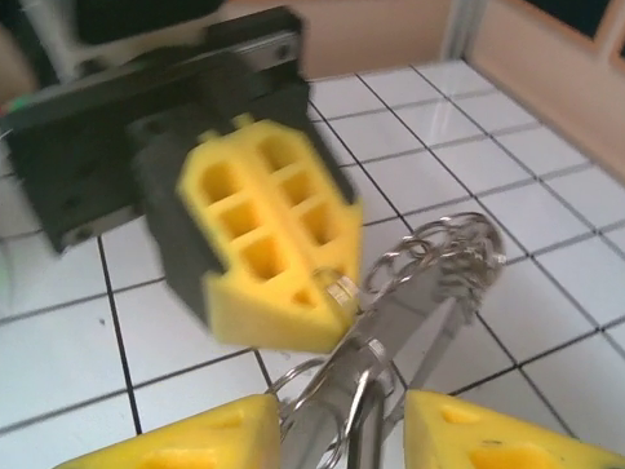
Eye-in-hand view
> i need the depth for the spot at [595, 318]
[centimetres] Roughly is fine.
~47 cm
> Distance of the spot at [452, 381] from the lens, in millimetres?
~413 mm
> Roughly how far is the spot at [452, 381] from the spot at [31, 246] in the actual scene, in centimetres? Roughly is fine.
~40 cm
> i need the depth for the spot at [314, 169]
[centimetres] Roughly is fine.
~14 cm
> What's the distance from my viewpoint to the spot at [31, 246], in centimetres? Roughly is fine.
~49 cm
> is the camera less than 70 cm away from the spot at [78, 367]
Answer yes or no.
Yes
